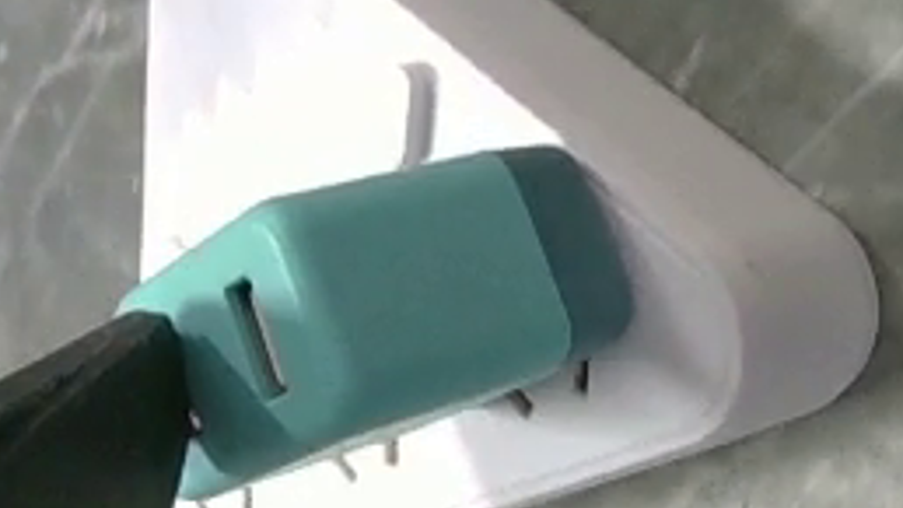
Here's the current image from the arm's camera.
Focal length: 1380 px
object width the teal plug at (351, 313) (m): 0.027
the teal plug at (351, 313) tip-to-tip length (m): 0.051
